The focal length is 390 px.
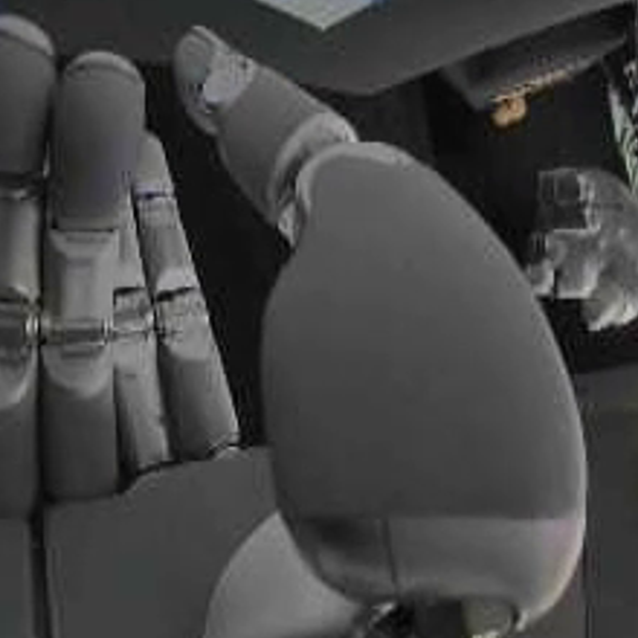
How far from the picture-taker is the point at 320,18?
0.892ft

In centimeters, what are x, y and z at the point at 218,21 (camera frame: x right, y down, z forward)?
(-6.7, -16.8, 23.5)

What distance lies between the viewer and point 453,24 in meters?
0.400

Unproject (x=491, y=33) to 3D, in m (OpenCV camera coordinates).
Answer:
(0.263, -0.310, 0.476)

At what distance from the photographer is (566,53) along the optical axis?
1.026 meters

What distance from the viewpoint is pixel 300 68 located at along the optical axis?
0.403m

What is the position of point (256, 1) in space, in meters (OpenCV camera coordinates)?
(-0.037, -0.172, 0.225)

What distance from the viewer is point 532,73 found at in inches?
45.29

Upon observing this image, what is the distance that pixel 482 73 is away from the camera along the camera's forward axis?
1.170 metres

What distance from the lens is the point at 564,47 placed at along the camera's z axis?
1007 mm

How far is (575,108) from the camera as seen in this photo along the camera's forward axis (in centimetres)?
201.7

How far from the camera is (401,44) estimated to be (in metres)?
0.433
